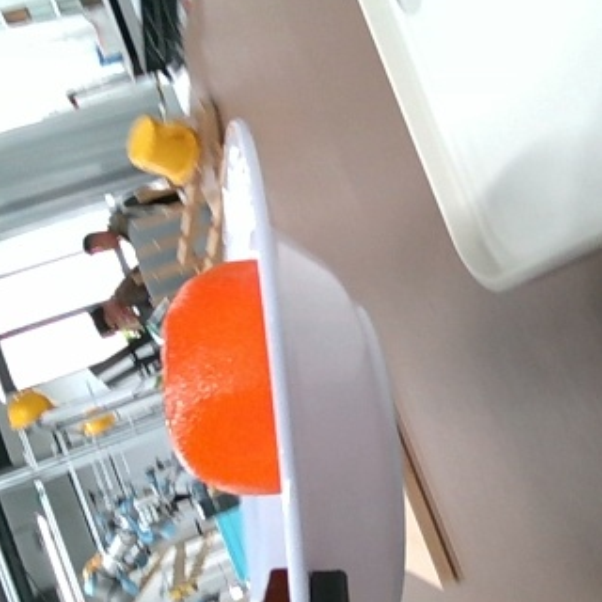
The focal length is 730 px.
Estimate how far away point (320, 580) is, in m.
0.15
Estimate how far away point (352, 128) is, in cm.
53.2
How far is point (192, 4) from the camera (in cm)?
88.9
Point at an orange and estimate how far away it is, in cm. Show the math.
Location: (215, 348)
Endpoints: (206, 272), (226, 489)
Size in pixels = √((226 - 206)² + (489 - 272)²) = 218 px
True size ≈ 6.5 cm
Distance from the camera = focal length · true size / size in pixels = 730 · 6.5 / 218 = 21.8 cm
